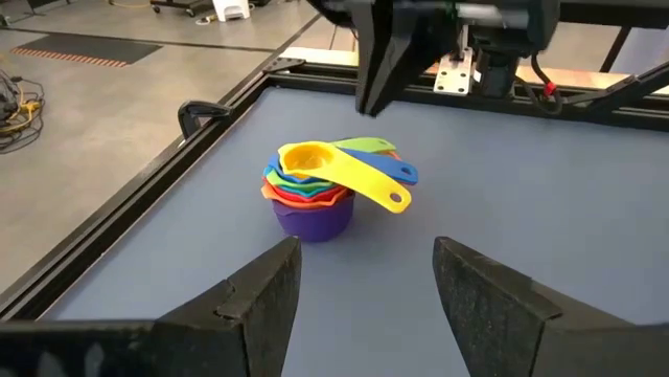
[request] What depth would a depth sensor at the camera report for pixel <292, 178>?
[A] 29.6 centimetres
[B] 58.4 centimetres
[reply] [A]
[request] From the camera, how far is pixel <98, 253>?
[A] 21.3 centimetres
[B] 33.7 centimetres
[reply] [B]
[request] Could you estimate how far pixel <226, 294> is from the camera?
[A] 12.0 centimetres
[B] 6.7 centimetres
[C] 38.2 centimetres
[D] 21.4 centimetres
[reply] [B]
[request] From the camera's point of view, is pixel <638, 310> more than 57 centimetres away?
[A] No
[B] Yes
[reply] [A]
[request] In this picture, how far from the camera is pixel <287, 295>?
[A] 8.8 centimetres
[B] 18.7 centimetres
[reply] [A]
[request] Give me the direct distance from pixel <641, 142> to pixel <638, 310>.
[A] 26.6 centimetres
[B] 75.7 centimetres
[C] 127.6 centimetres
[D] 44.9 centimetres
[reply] [A]
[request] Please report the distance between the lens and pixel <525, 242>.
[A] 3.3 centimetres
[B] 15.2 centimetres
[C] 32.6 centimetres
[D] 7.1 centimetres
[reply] [C]
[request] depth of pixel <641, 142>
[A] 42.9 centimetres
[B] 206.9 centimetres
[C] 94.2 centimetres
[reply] [A]
